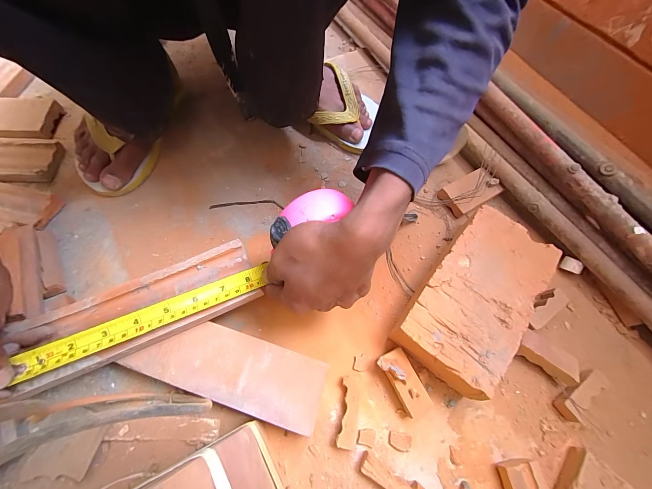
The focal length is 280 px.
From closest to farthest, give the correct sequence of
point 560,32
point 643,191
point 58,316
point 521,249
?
point 58,316
point 521,249
point 643,191
point 560,32

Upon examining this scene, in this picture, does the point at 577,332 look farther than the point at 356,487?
Yes

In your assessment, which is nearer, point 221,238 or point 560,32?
point 221,238

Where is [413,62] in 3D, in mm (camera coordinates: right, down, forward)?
(61, -127, 196)

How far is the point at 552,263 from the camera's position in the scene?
30.7 centimetres

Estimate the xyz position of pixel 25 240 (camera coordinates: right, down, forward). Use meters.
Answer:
(-0.326, -0.004, 0.304)

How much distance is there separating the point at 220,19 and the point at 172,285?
28.9cm

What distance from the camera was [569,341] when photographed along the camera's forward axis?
31.7 cm

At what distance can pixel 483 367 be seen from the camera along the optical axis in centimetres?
25.8

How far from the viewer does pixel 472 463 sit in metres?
0.270

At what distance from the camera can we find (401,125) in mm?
185

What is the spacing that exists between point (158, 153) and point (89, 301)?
22.7cm

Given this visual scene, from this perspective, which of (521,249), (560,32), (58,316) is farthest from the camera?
(560,32)

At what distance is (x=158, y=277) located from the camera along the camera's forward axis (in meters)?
0.271

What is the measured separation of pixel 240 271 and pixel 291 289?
0.290 feet

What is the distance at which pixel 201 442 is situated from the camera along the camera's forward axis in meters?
0.263

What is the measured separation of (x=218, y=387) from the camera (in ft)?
0.826

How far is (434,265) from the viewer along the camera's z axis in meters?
0.349

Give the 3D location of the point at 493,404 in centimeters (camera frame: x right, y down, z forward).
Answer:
(17.4, 16.6, 29.0)

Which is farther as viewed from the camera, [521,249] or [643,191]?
[643,191]

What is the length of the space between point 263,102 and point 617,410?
19.93 inches

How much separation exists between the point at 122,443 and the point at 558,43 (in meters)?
0.793

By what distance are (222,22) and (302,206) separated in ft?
0.808
